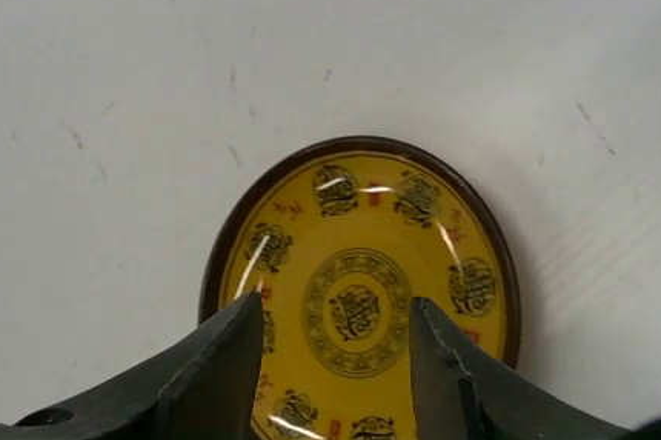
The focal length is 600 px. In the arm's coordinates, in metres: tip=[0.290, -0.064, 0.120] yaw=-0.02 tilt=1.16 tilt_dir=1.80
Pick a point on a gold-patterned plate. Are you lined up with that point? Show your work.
Gold-patterned plate: at (362, 226)
Spot straight below the gripper: (470, 333)
Error right in the image ≈ -0.045 m
Error up in the image ≈ 0.046 m
Image right, in the arm's axes = (cos(yaw), sin(yaw)) = (cos(-0.02), sin(-0.02)) = (1.000, -0.020)
Image up, in the arm's axes = (-sin(yaw), cos(yaw)) = (0.020, 1.000)
Move = error right * image right + error up * image up = -0.045 * (1.000, -0.020) + 0.046 * (0.020, 1.000) = (-0.044, 0.047) m
Goal = tip + move = (0.290, -0.064) + (-0.044, 0.047) = (0.246, -0.017) m
Distance to move = sqrt((-0.044)^2 + 0.047^2) = 0.064 m
Lined up (within 0.02 m)? 0.064 >= 0.02, so no
